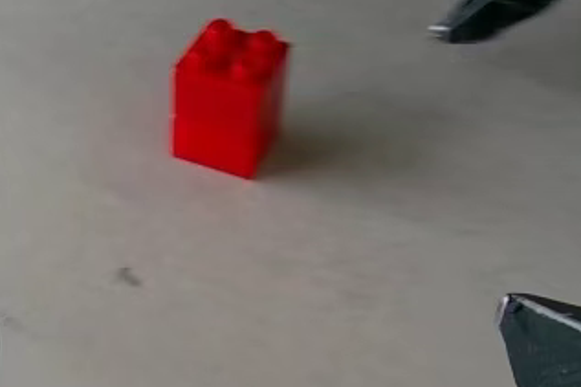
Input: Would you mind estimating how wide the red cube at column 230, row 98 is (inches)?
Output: 1.5 inches
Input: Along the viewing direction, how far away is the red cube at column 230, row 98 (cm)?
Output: 23.4 centimetres
